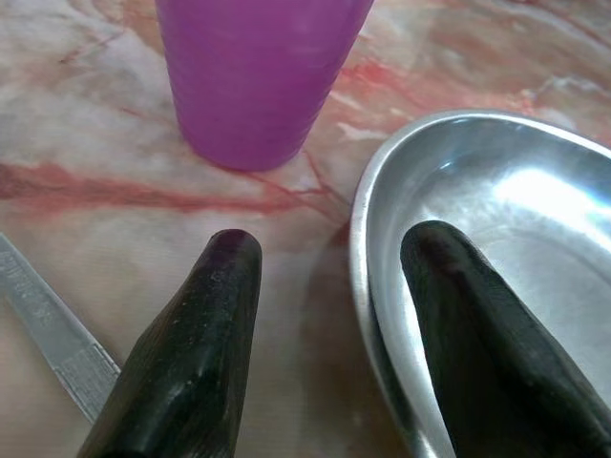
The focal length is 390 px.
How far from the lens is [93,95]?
0.550ft

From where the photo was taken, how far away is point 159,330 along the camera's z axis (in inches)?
2.49

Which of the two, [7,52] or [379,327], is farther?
[7,52]

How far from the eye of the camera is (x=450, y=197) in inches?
6.62

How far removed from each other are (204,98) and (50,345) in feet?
0.281

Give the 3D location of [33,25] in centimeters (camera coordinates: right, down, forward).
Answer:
(-13.5, -9.9, 18.7)

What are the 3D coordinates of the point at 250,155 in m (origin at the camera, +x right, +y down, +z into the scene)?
(-0.023, -0.028, 0.147)

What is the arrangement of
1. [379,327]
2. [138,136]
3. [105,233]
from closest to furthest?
[379,327]
[105,233]
[138,136]

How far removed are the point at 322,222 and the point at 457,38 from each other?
0.247m

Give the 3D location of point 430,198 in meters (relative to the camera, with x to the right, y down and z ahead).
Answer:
(0.051, -0.013, 0.164)

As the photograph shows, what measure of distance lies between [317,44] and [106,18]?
6.25 inches

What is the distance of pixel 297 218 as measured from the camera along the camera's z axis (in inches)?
6.06

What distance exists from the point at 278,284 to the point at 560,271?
12.7 cm

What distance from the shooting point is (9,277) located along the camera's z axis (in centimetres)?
11.3

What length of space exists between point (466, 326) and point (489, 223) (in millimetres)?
116

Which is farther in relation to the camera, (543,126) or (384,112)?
(384,112)

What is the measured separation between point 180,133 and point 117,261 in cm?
6.7

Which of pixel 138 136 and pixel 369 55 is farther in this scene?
pixel 369 55

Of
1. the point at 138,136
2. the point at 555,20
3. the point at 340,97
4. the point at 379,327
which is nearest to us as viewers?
the point at 379,327

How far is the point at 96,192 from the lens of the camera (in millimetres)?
139

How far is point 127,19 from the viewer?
20.9cm

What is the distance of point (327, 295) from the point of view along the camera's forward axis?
13.6cm

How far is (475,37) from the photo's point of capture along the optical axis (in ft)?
1.067
